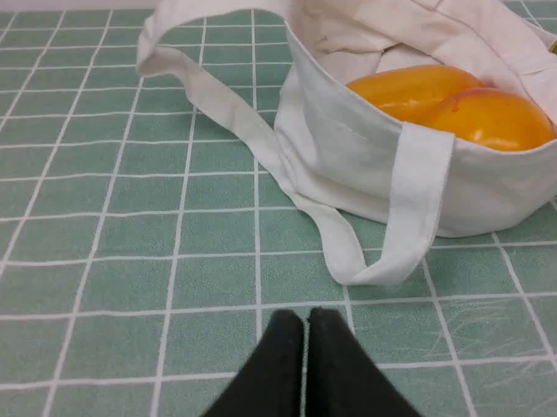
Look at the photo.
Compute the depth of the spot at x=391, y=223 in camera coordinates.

25.3cm.

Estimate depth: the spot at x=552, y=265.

30.6cm.

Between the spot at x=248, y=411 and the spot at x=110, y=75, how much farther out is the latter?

37.7cm.

